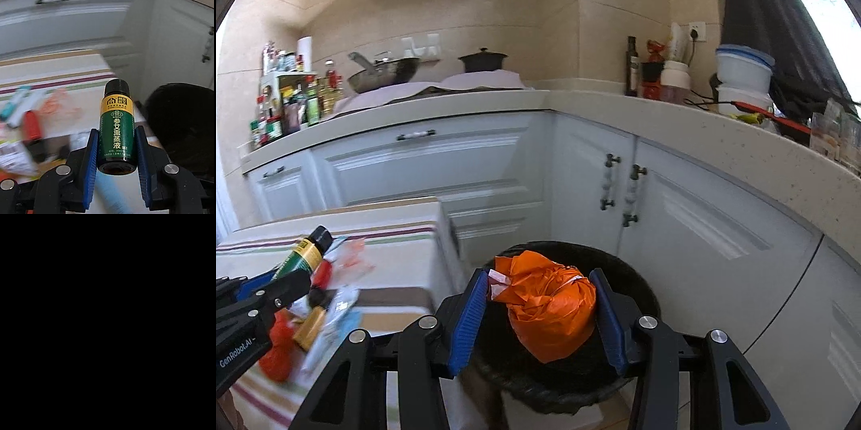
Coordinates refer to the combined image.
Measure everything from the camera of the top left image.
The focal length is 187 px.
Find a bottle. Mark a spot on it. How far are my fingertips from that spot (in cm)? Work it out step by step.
Where the fingertips would meet: at (116, 136), depth ~ 13.1 cm
Bottle: at (116, 127), depth ~ 11.2 cm
Ahead = object depth - fingertip depth = 11.2 - 13.1 = -1.9 cm
Right of the fingertips ~ 0.0 cm
Down from the fingertips ~ -1.1 cm
Total distance = sqrt(ahead**2 + right**2 + down**2) = sqrt((-1.9)**2 + 0.0**2 + (-1.1)**2) = 2.2 cm
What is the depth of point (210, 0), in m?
0.437
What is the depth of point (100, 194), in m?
0.168
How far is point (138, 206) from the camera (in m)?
0.158
